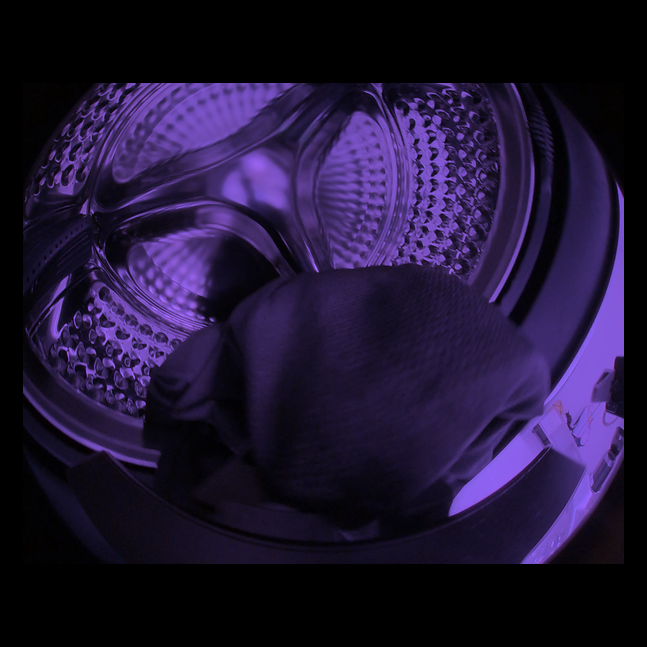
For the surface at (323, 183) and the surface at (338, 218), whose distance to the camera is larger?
The surface at (338, 218).
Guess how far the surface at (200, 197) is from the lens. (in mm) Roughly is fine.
125 millimeters.
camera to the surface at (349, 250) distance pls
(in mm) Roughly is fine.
276 millimeters.
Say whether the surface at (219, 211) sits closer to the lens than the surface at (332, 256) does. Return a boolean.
True
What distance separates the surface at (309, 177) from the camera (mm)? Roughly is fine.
156 millimeters.
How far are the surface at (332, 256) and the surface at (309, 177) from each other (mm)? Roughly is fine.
127 millimeters.
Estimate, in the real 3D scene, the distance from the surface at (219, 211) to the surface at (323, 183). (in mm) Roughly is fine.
133 millimeters.
